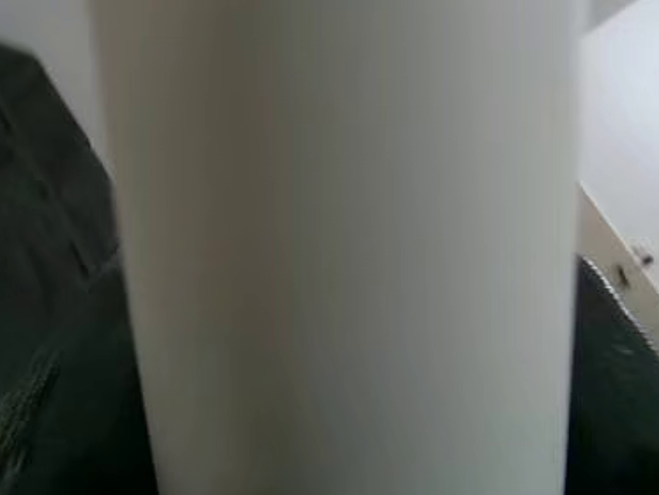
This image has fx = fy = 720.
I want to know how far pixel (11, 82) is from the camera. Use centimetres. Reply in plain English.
It's about 77.5 centimetres away.

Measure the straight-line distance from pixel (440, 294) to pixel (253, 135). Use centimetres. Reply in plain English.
They're about 1.9 centimetres apart.

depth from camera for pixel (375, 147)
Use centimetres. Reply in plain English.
It's about 5.5 centimetres away.

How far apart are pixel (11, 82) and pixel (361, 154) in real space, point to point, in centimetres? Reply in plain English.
It comes to 82.6 centimetres.

